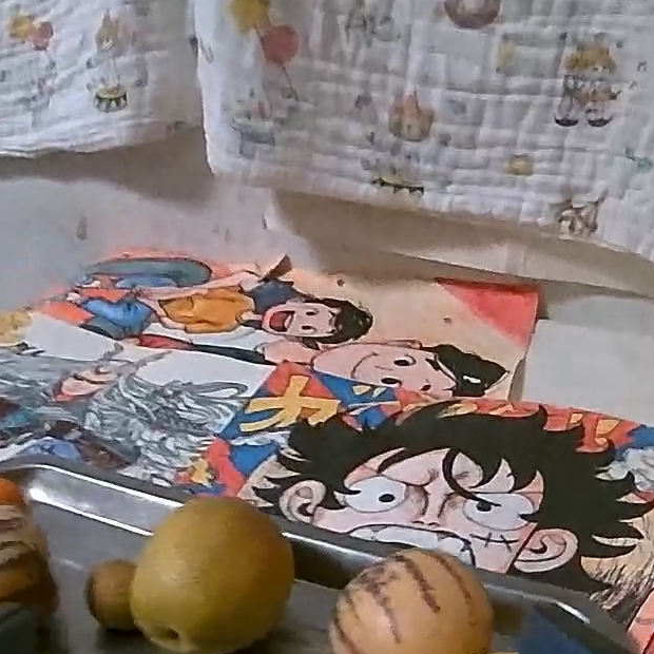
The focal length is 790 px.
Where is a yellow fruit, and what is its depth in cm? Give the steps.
Pixel: (213, 578)
Endpoints: (142, 554), (284, 602)
Size in pixels = sqrt((284 - 142)**2 + (602 - 554)**2) = 150 px
Actual size ~ 5.1 cm
Distance from the camera = focal length * actual size / size in pixels = 790 * 5.1 / 150 = 26.9 cm
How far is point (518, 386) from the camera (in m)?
0.467
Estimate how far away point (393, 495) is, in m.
0.367
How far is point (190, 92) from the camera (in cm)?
58.1
